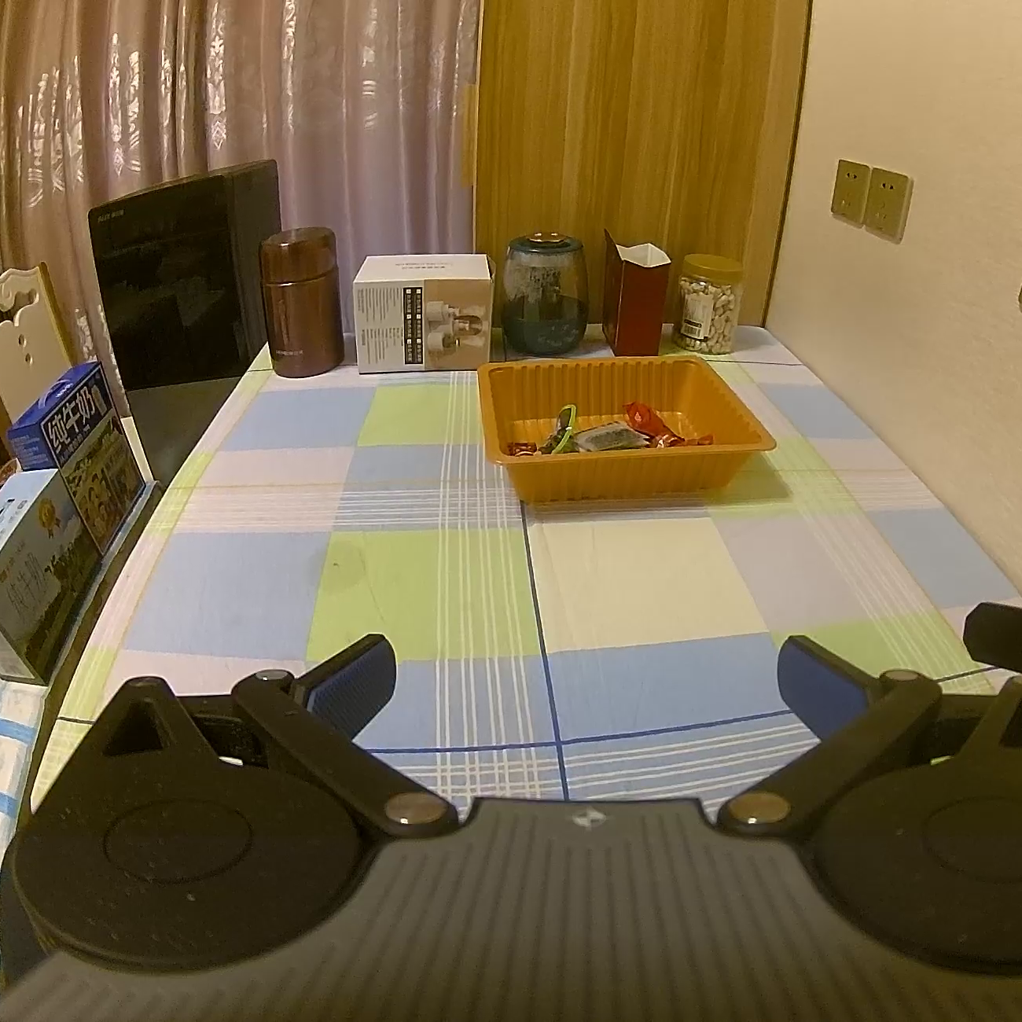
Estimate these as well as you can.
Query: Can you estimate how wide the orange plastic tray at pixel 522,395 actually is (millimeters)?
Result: 273 millimeters
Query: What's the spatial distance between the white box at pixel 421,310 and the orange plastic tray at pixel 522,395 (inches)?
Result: 7.7 inches
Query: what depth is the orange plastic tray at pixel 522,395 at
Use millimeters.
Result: 667 millimeters
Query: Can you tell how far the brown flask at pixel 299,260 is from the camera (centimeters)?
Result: 65.3 centimeters
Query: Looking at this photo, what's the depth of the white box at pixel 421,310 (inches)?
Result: 28.2 inches
